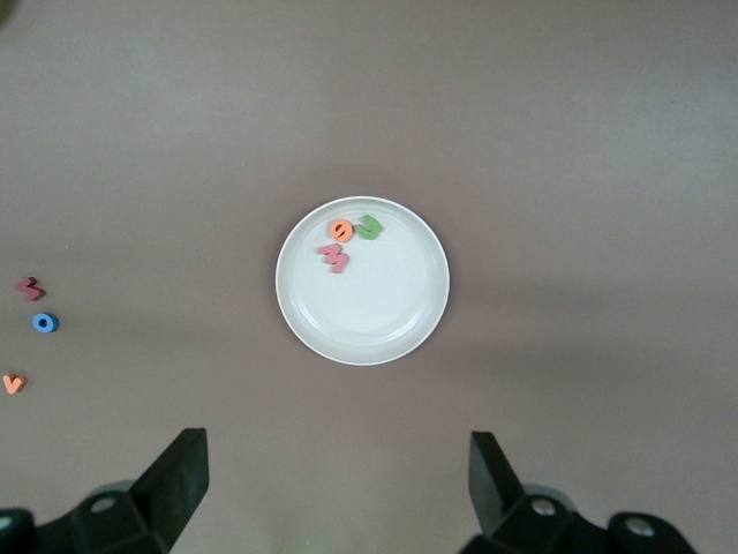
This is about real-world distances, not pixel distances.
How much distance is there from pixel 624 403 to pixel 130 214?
651mm

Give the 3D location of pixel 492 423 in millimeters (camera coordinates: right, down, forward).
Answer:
(156, 186, 574)

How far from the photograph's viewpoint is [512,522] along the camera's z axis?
10.1 cm

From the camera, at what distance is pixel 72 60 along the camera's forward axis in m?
0.48

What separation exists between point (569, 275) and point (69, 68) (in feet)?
2.01

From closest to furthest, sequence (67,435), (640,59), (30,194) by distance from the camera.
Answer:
(640,59) < (30,194) < (67,435)

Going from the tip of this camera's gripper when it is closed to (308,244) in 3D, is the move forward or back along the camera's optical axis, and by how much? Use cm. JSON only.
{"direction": "forward", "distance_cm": 35.3}

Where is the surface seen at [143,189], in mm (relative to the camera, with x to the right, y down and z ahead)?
(-265, -103, 515)

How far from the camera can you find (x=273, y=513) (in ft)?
2.01

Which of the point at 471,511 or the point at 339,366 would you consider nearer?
the point at 339,366

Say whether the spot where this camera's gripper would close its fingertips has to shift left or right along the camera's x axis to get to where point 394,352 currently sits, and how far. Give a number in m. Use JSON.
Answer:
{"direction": "right", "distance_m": 0.038}

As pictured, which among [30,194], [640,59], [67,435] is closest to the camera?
[640,59]

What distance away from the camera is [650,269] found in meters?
0.53

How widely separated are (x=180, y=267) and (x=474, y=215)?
1.163 ft

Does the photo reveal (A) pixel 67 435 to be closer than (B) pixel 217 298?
No

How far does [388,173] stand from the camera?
1.663 feet

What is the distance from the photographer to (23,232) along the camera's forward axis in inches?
20.80

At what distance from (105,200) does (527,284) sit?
0.51 meters

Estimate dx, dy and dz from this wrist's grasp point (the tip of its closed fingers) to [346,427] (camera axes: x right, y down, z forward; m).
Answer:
(-0.022, 0.134, 0.416)

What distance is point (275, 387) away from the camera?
1.865 ft

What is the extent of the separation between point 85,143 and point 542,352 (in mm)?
593

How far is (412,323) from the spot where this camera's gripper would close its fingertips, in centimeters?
37.8

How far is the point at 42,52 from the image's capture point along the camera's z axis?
1.589 feet

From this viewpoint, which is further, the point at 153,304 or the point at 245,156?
the point at 153,304

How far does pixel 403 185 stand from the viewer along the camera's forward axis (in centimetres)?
51.0

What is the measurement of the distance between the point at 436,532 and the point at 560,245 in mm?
422

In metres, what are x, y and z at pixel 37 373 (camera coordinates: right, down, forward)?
(-0.431, 0.122, 0.569)
